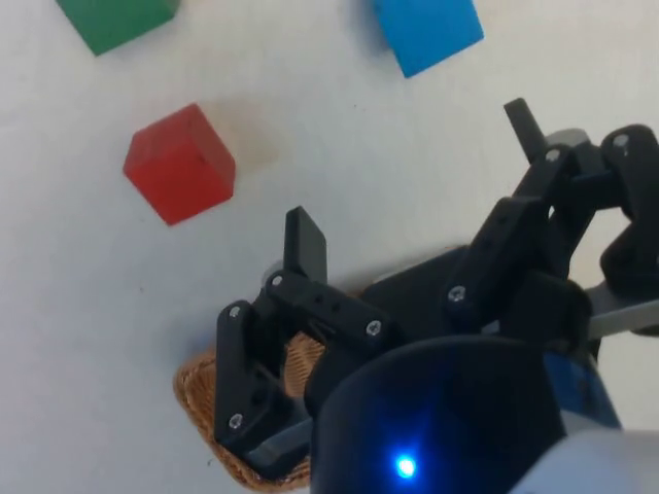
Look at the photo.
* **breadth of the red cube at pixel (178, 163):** 7 centimeters
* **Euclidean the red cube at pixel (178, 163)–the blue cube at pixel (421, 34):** 16 centimeters
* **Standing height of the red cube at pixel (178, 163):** 5 centimeters
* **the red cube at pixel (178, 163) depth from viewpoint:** 39 centimeters
